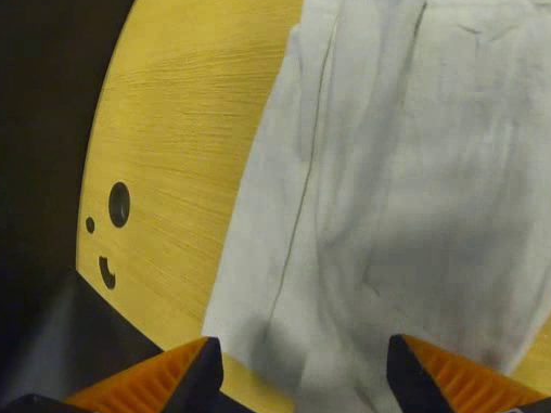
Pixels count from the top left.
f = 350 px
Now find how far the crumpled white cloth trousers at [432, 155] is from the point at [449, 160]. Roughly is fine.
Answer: 11 millimetres
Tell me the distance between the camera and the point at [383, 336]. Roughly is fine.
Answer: 185 millimetres
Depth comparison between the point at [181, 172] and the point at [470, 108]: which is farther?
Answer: the point at [181, 172]
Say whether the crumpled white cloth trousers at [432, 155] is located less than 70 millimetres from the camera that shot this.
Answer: no
